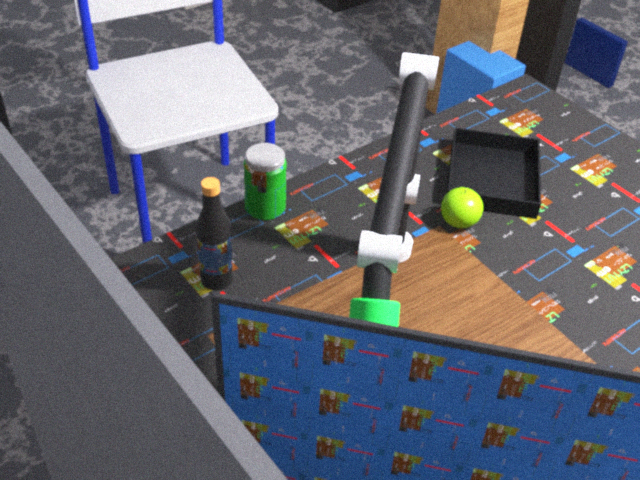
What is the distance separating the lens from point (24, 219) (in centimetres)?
87.9

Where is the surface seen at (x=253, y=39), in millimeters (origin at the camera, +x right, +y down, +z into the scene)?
(-274, -827, 3383)

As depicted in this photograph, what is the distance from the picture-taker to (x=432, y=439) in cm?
97.3

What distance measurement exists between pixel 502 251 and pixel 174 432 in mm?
1034

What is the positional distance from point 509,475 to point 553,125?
1.14 metres

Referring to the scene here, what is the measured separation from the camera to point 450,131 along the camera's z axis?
1901 millimetres

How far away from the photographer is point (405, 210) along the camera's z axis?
4.936 ft

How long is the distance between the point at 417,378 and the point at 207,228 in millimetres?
613

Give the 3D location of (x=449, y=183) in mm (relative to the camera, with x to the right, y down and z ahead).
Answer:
(268, -117, 1696)

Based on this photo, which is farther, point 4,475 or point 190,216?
point 190,216

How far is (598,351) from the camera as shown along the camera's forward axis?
1440 millimetres

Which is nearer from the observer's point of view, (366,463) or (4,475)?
(366,463)

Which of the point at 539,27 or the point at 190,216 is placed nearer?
the point at 190,216

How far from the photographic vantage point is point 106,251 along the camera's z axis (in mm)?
2453

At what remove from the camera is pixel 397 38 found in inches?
135.32

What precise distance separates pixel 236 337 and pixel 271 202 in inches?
28.32

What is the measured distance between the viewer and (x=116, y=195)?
2.64 m

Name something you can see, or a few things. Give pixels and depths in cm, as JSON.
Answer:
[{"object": "tray", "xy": [497, 171], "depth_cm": 179.4}, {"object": "jar", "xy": [265, 181], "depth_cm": 157.7}]
